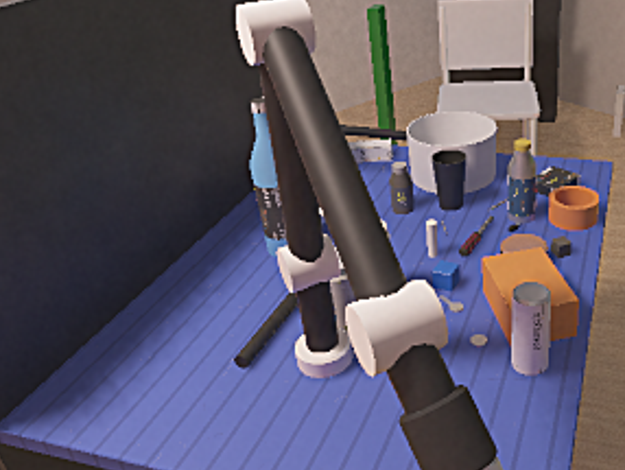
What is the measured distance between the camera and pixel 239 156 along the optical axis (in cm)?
149.4

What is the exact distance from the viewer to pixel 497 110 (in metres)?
2.699

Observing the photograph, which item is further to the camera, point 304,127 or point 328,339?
point 328,339

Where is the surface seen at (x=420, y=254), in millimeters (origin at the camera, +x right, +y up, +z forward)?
(202, -37, 1234)

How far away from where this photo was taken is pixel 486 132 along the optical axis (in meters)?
1.481

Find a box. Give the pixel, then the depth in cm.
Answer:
(529, 269), 102.4 cm

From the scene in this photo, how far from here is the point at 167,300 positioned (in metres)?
1.236

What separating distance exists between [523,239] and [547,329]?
1.007 feet

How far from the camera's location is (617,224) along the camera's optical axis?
265.2 centimetres

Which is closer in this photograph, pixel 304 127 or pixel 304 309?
pixel 304 127

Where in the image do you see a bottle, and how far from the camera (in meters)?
[523,184], 1.226 meters

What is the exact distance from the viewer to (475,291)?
3.648 ft

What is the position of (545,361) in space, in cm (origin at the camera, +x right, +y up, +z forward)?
(32.9, -18.2, 91.4)

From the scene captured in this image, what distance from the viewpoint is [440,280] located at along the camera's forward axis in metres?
1.123

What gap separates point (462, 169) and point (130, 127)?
613 mm

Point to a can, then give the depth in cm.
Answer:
(529,329), 87.8 cm

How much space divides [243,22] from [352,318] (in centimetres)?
34.8

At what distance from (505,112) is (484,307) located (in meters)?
1.790

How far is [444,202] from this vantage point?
1.345m

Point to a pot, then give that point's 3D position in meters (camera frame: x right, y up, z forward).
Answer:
(444, 134), at (0.311, 0.238, 1.544)
